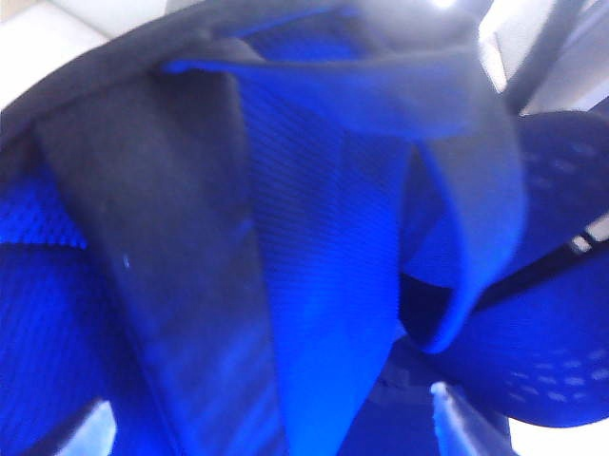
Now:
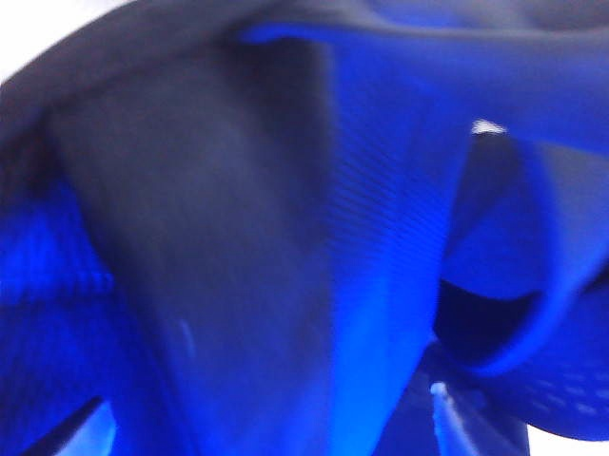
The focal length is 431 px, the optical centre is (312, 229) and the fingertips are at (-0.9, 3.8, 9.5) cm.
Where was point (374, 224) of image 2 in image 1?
[315, 216]
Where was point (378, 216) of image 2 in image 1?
[318, 208]
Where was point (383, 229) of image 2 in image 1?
[326, 221]
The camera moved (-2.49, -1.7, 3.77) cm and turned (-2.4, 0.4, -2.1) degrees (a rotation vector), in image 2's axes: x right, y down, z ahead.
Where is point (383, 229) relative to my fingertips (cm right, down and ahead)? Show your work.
Match in image 1: (326, 221)
Lens distortion: small
With the camera's turn undone = (326, 221) rotated by (2.4, -0.4, 2.1) degrees = (324, 203)
Shift in x = 324 - 383 = -59 px
Pixels from centre = 324 - 312 = 12 px
Depth = (focal length · move right - pixels from centre · move ahead) / shift = (431 · (-2.49) - 12 · 3.77) / (-59) = (-1073.19 - 45.24) / (-59) = -1118.43 / (-59) = 19.0 cm
Right of the camera = (x - centre x) · depth / focal length = (383 - 312) · 19.0 / 431 = 3.1 cm
Down from the camera = (y - centre y) · depth / focal length = (229 - 229) · 19.0 / 431 = 0.0 cm
Offset = (right, down, depth) - fingertips = (3.1, 0.0, 19.0) - (-0.9, 3.8, 9.5) = (4.0, -3.8, 9.5) cm
If I closed now, would that point be between the fingertips? no
